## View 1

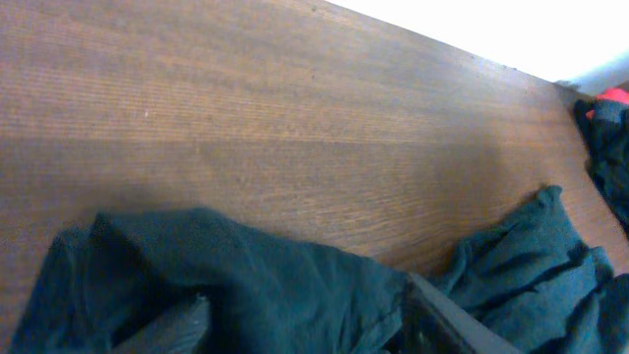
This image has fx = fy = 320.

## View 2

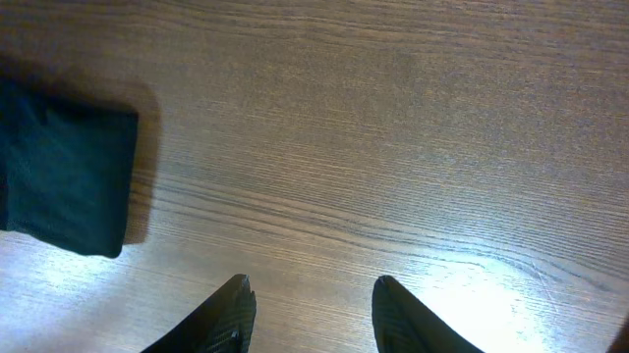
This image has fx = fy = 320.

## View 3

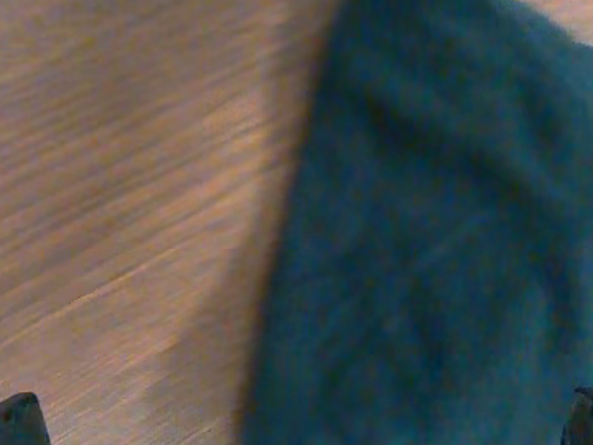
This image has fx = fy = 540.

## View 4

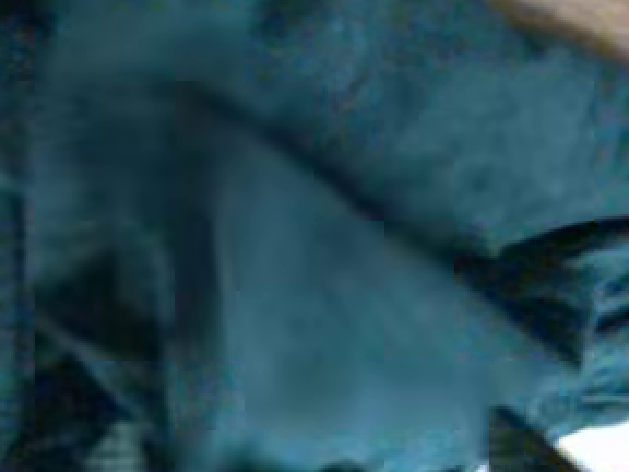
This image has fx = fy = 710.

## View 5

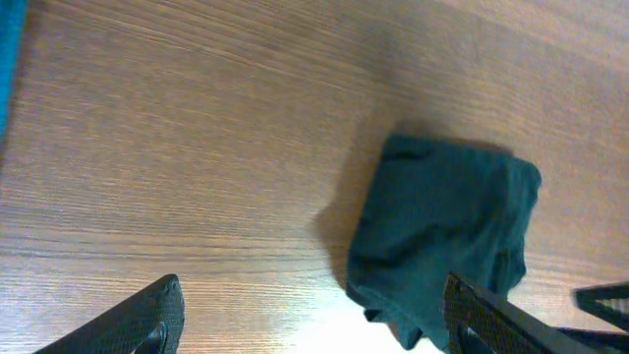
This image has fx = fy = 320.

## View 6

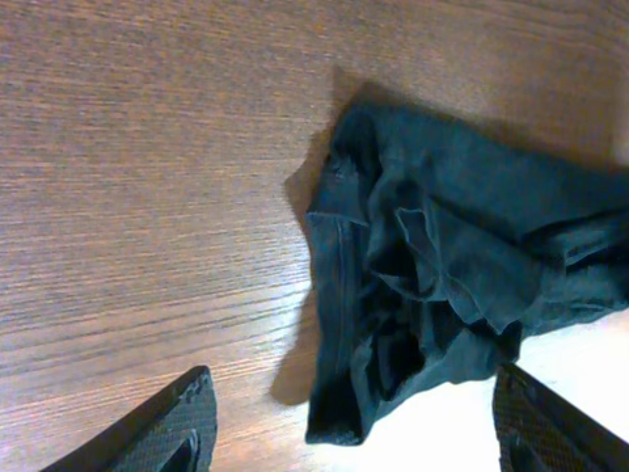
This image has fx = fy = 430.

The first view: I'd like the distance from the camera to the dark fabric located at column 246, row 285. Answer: approx. 13.9 centimetres
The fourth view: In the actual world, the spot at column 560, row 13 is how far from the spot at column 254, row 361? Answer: approx. 10.9 centimetres
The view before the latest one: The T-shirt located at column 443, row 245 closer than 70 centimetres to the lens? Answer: yes
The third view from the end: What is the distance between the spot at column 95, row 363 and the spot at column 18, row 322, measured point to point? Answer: approx. 1.7 centimetres
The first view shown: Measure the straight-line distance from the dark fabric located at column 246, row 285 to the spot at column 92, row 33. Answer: approx. 15.2 centimetres
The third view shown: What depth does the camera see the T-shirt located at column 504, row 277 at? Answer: approx. 17.5 centimetres
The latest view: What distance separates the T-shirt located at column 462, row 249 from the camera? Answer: approx. 22.2 centimetres
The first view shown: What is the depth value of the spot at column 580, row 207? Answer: approx. 46.2 centimetres
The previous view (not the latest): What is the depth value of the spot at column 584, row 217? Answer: approx. 39.3 centimetres
